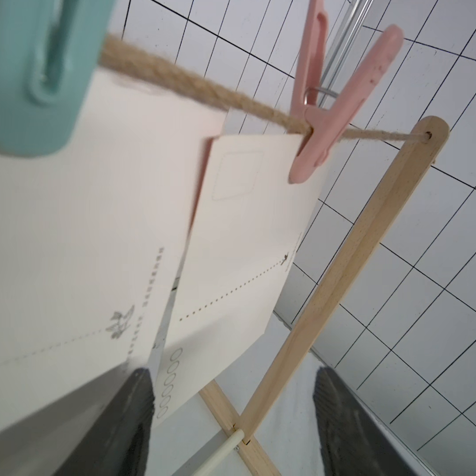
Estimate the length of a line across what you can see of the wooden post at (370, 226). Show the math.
True size ≈ 42.0 cm
Endpoints: (241, 428), (440, 118)
Apparent size = √((440 - 241)² + (428 - 118)²) = 368 px
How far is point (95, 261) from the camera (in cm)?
6.6
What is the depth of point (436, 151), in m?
0.25
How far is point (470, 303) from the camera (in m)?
0.50
